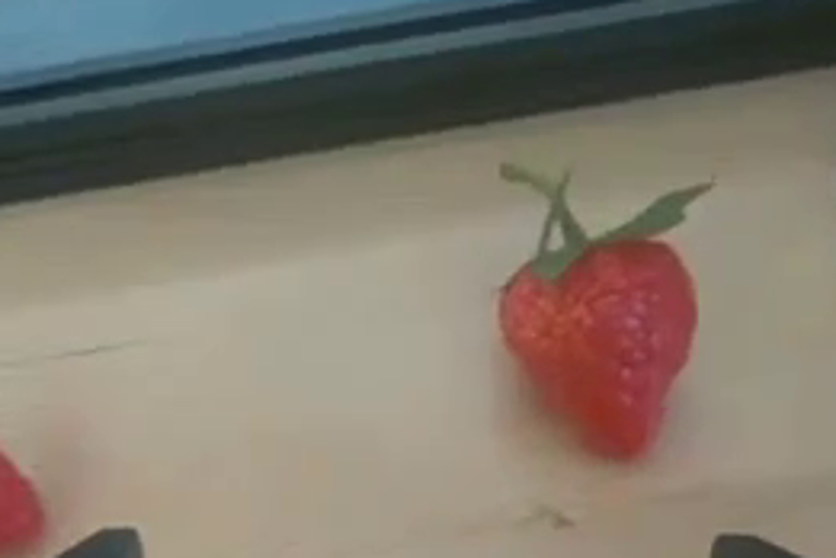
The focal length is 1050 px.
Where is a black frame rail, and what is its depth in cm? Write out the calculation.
Location: (129, 97)
Endpoints: (108, 62), (128, 179)
Span in the image = √((128 - 108)² + (179 - 62)²) = 119 px
Actual span ≈ 2.6 cm
Distance from the camera = focal length · actual span / span in the image = 1050 · 2.6 / 119 = 22.9 cm
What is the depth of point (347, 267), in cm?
21.0
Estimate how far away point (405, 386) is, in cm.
19.1
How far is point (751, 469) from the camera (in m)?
0.174
